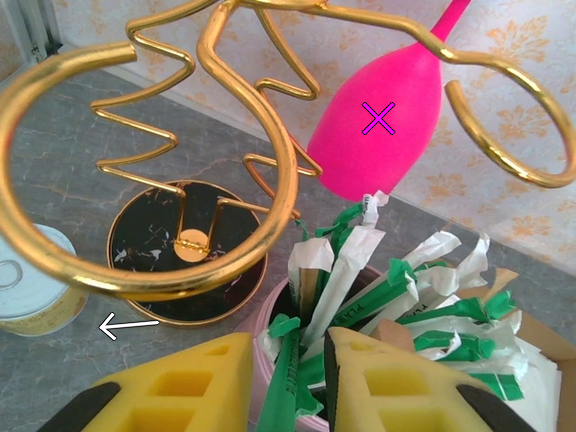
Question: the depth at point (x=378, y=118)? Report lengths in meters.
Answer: 0.226 meters.

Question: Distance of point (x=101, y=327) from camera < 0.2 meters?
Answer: No.

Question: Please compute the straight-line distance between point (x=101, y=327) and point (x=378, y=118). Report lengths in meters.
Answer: 0.287 meters.

